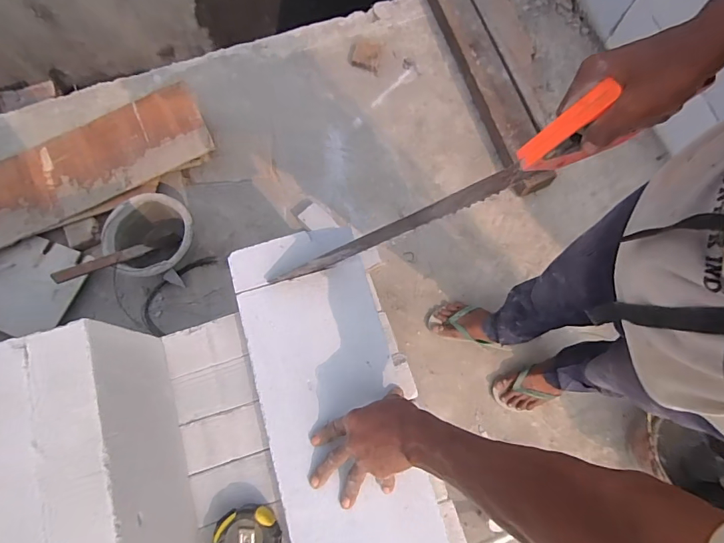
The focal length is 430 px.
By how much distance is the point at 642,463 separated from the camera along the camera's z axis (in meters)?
1.119

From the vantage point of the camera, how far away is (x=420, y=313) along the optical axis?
52.83 inches

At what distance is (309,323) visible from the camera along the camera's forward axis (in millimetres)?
648

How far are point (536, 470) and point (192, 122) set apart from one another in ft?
4.720

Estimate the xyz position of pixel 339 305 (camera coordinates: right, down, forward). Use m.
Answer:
(-0.035, 0.053, 0.658)

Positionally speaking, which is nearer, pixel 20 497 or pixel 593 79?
pixel 593 79

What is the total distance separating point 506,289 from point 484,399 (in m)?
0.346

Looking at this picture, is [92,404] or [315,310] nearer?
[92,404]

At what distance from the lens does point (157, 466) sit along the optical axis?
2.121ft

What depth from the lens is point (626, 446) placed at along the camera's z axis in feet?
3.860

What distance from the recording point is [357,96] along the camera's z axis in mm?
1561

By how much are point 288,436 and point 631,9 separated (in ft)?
5.589

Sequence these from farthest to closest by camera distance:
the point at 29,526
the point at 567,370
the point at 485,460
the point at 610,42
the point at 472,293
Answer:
the point at 610,42, the point at 472,293, the point at 567,370, the point at 29,526, the point at 485,460

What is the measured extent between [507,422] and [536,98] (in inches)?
43.28

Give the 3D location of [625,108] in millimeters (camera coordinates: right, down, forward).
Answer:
(226, -140, 367)

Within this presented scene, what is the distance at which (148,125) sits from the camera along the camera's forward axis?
4.726ft

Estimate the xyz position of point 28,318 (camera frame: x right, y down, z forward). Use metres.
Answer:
(-1.010, 0.142, 1.296)

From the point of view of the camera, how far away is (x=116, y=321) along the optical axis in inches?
52.45

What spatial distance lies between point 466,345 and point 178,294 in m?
0.933

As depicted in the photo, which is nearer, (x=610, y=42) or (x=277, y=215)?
(x=277, y=215)

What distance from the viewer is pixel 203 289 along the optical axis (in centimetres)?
139.0

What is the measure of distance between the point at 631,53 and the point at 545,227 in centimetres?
118.2

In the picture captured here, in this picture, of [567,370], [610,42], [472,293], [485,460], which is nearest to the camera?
[485,460]
